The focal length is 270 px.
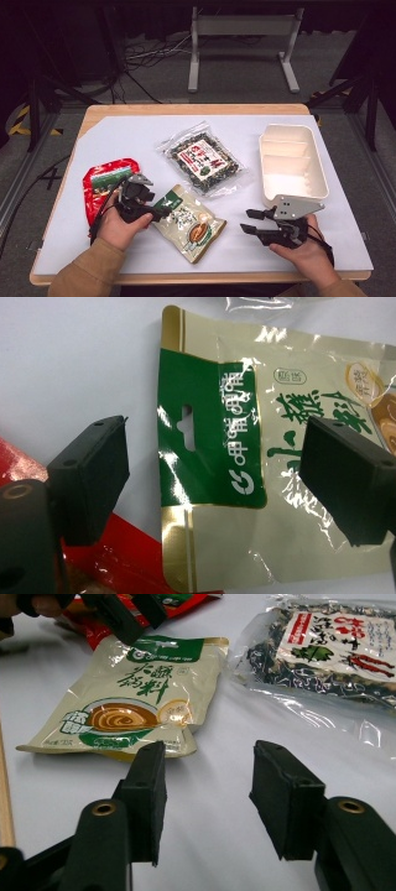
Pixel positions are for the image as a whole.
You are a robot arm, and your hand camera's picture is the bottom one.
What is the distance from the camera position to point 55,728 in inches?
7.89

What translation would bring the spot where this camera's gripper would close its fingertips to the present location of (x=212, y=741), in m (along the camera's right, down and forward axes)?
(0.006, -0.007, 0.085)

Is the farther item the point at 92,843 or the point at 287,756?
the point at 287,756

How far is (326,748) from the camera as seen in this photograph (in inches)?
7.51

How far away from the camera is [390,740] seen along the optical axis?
193mm

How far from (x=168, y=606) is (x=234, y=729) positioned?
23.9 centimetres

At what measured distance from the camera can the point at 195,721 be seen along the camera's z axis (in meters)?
0.201

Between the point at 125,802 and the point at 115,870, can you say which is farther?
the point at 125,802

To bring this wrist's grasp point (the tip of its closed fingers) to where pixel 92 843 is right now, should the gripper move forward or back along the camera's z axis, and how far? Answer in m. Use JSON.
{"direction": "back", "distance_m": 0.056}

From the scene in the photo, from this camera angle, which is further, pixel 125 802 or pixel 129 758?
pixel 129 758

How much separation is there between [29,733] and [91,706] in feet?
0.182

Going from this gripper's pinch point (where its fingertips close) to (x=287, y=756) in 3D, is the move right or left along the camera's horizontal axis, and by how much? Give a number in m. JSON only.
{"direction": "right", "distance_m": 0.025}

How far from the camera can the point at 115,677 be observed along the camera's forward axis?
0.796 feet

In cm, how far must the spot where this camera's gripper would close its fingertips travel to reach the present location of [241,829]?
6.1

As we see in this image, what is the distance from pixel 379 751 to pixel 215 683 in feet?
0.436

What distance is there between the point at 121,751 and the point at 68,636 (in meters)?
0.231

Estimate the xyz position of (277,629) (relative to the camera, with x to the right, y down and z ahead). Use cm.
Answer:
(8.1, -11.5, 27.7)

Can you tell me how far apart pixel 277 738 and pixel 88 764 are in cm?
13.7

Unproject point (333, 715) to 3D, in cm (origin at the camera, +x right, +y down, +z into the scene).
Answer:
(10.4, -2.0, 21.1)

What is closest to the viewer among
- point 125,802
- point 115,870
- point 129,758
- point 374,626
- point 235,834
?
point 115,870

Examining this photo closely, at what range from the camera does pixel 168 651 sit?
10.66 inches

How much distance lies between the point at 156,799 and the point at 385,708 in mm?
194

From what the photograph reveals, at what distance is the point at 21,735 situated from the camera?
0.689 ft

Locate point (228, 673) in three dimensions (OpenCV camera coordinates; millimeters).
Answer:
(28, -65, 255)

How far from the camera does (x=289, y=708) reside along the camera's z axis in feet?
0.722

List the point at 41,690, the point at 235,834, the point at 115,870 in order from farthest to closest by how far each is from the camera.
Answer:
1. the point at 41,690
2. the point at 235,834
3. the point at 115,870

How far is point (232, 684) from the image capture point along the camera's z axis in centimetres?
24.4
